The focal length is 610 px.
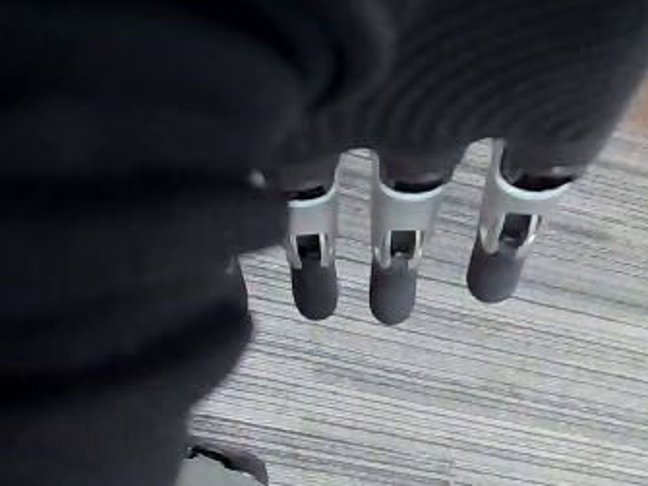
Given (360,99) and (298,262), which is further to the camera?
(298,262)

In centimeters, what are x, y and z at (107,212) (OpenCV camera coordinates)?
(-1.8, -0.2, 5.2)

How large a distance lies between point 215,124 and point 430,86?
0.03 meters

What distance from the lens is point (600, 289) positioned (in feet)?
2.42

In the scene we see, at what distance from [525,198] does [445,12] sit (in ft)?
0.27

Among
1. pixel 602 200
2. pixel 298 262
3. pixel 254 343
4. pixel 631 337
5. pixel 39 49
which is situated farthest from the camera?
pixel 602 200

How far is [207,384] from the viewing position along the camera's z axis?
0.202 feet

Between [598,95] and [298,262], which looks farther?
[298,262]

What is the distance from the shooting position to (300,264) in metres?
0.18

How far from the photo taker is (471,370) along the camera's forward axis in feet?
2.21

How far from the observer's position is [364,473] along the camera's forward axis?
2.015ft

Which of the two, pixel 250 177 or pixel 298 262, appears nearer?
pixel 250 177

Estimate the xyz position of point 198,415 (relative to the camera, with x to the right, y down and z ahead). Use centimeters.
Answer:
(-13.0, 17.6, 60.5)

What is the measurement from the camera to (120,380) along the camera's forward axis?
53 mm

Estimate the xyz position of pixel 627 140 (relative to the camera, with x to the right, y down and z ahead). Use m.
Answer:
(0.380, -0.123, 0.818)

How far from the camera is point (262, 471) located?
23.11 inches

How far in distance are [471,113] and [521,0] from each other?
0.059 feet

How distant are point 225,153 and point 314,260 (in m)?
0.12

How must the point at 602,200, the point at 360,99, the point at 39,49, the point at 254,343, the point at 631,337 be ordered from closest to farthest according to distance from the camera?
the point at 39,49
the point at 360,99
the point at 254,343
the point at 631,337
the point at 602,200

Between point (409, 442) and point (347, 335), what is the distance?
133 millimetres

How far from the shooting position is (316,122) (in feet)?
0.26

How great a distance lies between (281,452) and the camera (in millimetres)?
607
